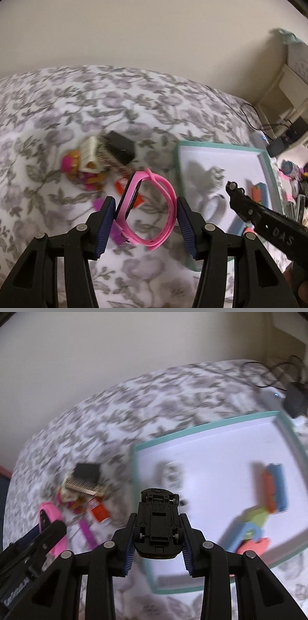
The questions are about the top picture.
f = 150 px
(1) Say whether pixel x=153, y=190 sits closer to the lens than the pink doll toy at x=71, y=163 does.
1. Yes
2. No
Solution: 2.
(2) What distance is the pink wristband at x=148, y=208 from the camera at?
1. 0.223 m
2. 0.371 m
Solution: 1.
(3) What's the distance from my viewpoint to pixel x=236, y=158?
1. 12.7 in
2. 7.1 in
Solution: 1.
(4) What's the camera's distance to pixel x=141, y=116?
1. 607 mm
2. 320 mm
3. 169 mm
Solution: 2.
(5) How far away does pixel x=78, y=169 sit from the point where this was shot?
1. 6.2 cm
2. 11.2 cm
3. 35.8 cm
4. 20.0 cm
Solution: 4.
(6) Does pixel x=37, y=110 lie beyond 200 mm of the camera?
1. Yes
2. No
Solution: 1.
